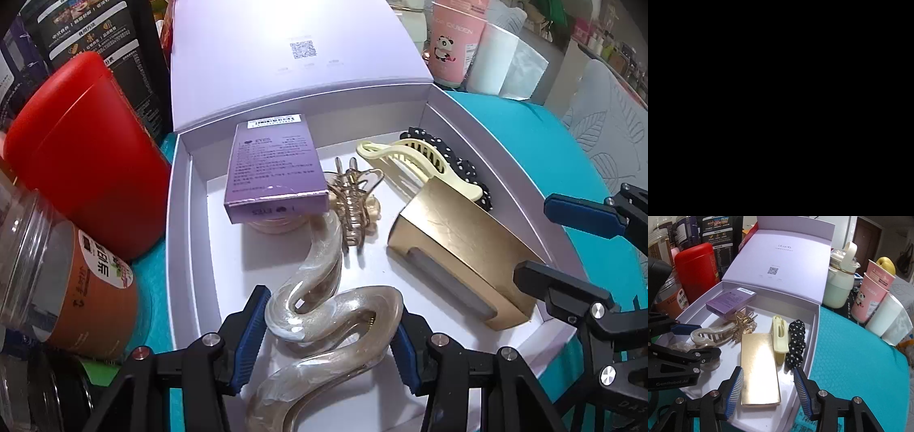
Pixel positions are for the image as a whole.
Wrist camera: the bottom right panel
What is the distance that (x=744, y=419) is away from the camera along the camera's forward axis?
120 millimetres

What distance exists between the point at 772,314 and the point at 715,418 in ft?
0.762

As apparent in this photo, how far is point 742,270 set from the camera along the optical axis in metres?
0.251

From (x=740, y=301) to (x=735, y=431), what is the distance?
0.205 meters

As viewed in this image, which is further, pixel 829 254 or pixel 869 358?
pixel 829 254

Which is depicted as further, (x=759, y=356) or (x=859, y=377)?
(x=859, y=377)

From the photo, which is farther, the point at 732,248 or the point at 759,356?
the point at 732,248

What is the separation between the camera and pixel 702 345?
0.148 metres

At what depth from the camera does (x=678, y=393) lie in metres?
0.119

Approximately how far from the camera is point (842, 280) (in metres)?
0.262

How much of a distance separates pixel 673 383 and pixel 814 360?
204 millimetres

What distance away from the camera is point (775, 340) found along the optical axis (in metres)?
0.179

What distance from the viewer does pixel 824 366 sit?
0.638 feet

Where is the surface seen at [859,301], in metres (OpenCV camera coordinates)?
(0.219, -0.069, 0.292)

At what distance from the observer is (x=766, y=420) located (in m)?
0.124

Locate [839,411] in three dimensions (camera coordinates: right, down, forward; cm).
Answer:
(4.1, 5.5, 5.9)

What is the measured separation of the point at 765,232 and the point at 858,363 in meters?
0.412
